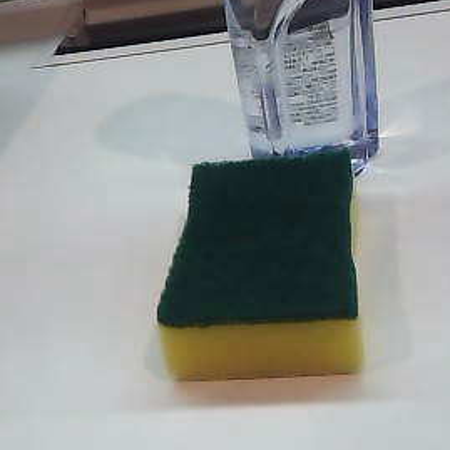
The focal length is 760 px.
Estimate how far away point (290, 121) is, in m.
0.340
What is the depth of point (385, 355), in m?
0.266
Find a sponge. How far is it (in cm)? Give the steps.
Location: (258, 301)
Endpoints: (170, 271), (352, 261)
Apparent span = sqrt((352 - 170)^2 + (271 - 261)^2) = 182 px
True span ≈ 6.6 cm
Distance = focal length * true span / apparent span = 760 * 6.6 / 182 = 27.6 cm
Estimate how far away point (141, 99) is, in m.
0.468
